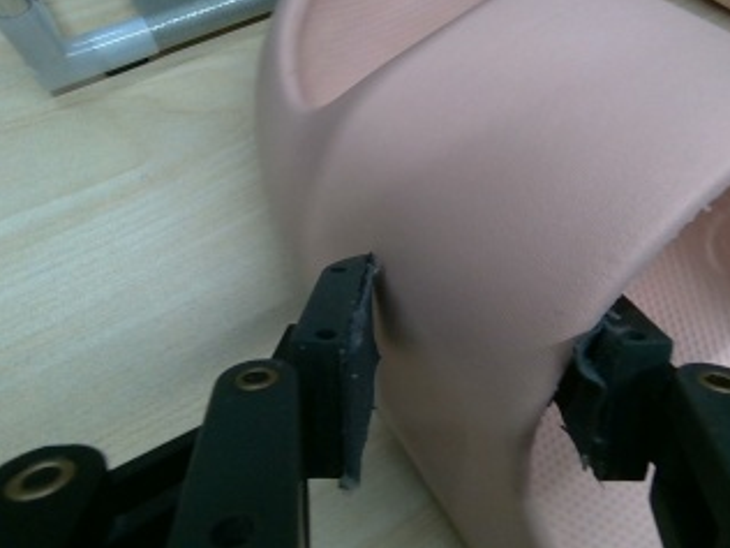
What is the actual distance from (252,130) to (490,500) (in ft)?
0.425

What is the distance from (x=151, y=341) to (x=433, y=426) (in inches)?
3.37

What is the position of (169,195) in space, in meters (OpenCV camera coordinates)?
(-0.059, -0.024, 0.157)

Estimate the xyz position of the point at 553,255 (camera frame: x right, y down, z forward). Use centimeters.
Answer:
(2.9, -0.3, 7.5)

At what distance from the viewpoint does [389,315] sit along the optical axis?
9.7cm

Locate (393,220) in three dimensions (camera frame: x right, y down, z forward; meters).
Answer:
(0.006, -0.010, 0.094)

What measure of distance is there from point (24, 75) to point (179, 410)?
0.119 metres

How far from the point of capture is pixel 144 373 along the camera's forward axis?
5.51 inches

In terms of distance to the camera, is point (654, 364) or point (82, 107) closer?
point (654, 364)

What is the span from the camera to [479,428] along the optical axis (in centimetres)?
8.8

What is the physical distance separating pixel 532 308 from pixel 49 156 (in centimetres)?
15.3

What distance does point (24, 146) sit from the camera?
6.31 inches

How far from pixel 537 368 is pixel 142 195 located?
0.129 meters

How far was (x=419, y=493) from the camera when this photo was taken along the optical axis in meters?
0.131

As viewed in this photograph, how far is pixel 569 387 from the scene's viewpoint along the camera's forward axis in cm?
7.9

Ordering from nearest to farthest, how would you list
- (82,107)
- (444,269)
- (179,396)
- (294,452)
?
(294,452) < (444,269) < (179,396) < (82,107)

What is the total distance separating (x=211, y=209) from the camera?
0.513ft

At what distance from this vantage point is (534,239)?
77 mm

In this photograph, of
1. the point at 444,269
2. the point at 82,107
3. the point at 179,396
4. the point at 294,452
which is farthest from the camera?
the point at 82,107

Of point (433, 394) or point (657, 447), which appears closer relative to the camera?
point (657, 447)

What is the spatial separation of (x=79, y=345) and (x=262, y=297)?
0.049m

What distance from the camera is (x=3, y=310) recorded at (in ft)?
0.473

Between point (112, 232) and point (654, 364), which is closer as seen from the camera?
point (654, 364)
